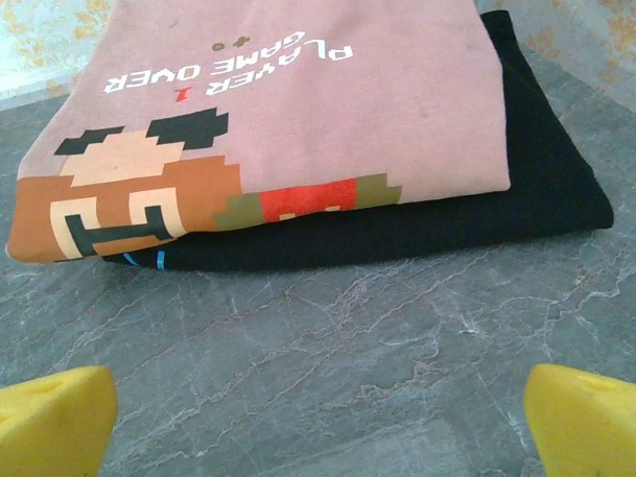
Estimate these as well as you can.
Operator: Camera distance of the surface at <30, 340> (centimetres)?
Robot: 19.5 centimetres
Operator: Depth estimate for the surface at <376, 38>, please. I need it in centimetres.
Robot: 20.8 centimetres
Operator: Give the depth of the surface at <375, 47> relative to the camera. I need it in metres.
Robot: 0.204 metres
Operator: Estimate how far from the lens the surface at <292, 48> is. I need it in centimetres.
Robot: 21.0 centimetres
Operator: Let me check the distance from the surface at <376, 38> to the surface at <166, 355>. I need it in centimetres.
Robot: 18.5 centimetres
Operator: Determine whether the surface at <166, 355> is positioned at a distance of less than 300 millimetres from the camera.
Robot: yes
